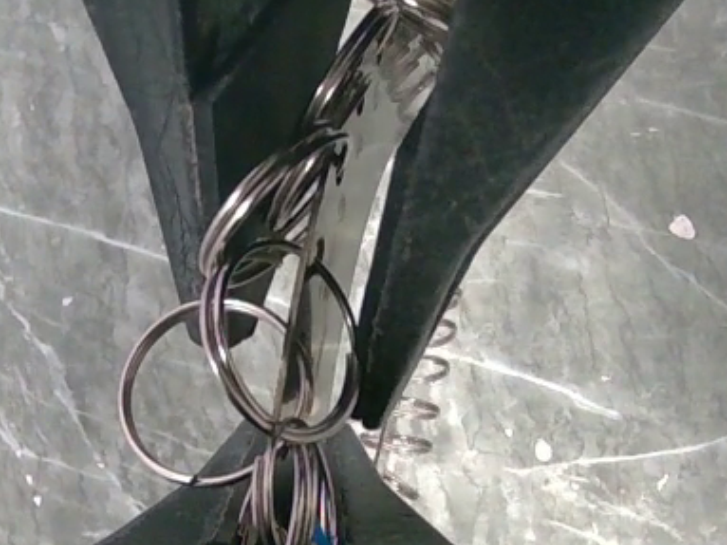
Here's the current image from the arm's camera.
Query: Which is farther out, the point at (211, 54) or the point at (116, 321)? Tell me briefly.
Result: The point at (116, 321), I'd say.
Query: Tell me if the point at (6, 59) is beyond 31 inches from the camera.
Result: No.
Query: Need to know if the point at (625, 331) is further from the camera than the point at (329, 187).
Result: Yes.
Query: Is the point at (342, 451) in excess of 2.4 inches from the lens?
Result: Yes.
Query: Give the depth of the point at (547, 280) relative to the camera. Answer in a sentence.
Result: It's roughly 12.3 inches from the lens.
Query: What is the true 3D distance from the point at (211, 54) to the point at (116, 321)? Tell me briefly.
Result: Estimated: 11.3 inches.
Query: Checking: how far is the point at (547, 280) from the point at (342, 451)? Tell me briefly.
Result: roughly 8.3 inches
